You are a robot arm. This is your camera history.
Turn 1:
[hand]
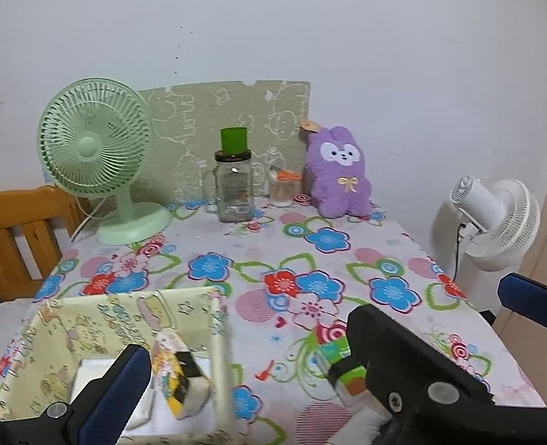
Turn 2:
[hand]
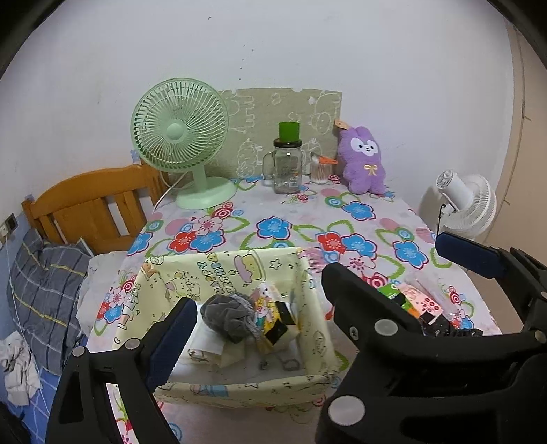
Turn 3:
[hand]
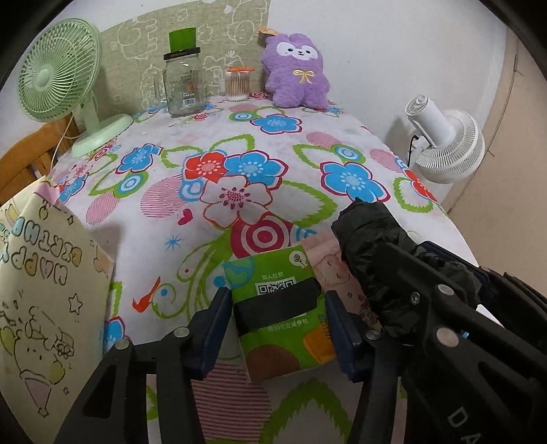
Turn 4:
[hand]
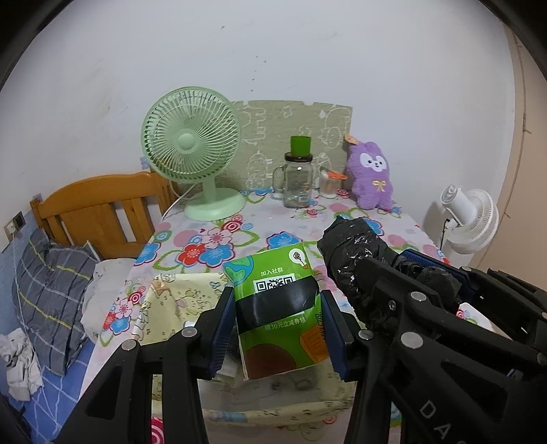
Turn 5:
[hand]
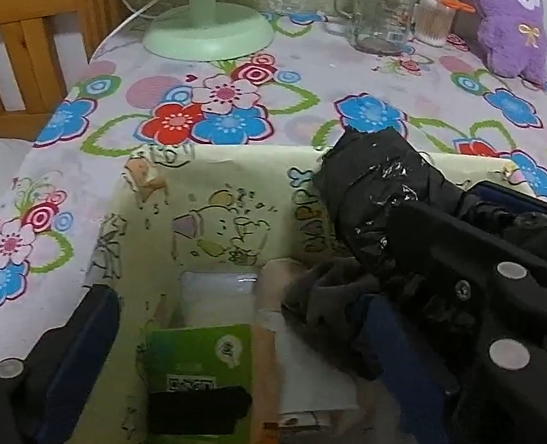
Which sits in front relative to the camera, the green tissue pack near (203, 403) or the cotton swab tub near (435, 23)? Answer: The green tissue pack.
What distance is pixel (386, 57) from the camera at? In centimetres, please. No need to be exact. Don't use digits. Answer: Forty-seven centimetres.
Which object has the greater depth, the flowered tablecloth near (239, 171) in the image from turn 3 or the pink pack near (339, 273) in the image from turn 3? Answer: The flowered tablecloth.
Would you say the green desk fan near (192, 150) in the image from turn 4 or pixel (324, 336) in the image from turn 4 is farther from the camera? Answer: The green desk fan near (192, 150) in the image from turn 4.
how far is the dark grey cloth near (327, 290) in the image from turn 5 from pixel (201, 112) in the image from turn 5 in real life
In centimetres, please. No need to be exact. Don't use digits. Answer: Twenty-five centimetres.
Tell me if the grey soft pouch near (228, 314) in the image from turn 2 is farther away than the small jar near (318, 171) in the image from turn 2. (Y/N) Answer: N.
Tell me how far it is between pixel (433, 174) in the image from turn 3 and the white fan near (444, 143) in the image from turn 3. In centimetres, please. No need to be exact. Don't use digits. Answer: Eleven centimetres.
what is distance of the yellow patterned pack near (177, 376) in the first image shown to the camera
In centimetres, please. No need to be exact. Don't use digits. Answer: Twenty-three centimetres.
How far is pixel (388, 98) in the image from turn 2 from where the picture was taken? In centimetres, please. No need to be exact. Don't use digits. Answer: Fifty-six centimetres.
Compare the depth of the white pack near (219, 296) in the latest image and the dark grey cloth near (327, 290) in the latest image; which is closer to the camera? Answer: The dark grey cloth.
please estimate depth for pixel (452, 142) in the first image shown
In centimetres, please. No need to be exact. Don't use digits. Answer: Seventy-six centimetres.
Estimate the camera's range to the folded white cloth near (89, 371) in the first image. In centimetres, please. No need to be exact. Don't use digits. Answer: Twenty-six centimetres.
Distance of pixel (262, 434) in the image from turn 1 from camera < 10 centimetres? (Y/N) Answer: N.
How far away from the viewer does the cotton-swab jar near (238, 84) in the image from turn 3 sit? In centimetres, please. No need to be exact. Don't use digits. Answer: Thirty-six centimetres.
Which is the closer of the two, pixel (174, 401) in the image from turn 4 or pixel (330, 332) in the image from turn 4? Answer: Pixel (174, 401) in the image from turn 4.
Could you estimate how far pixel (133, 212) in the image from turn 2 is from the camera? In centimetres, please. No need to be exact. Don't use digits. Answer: Sixty-seven centimetres.
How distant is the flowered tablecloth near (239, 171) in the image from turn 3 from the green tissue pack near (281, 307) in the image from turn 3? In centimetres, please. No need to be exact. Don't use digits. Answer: Sixteen centimetres.
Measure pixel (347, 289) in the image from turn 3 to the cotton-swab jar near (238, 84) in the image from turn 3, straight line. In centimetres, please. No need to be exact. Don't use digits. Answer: Forty-five centimetres.
